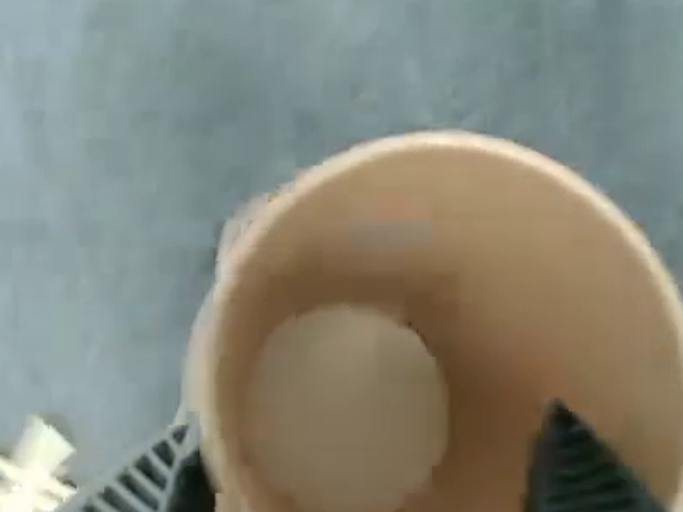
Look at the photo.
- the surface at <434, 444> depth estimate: 192 millimetres.
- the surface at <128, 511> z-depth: 99 millimetres.
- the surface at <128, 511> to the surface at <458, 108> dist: 240 millimetres.
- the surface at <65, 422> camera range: 301 millimetres.
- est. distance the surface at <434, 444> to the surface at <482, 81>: 169 millimetres.
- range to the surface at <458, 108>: 309 millimetres.
